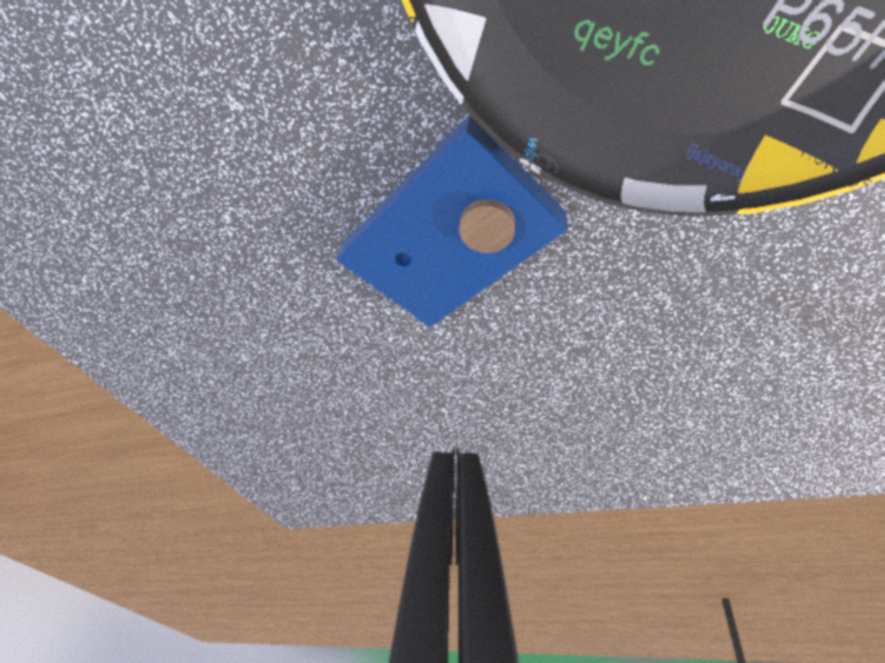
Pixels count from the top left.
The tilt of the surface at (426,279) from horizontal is 0°.
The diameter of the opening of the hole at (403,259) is 0.4 inches.
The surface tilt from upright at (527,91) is 65°.
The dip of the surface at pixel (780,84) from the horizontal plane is 0°.
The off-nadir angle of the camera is 46°.
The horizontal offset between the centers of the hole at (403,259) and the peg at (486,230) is 1.9 inches.
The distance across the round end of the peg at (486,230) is 1.0 inches.
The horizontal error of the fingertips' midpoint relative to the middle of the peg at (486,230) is 0.9 inches.
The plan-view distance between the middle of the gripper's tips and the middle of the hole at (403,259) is 2.4 inches.
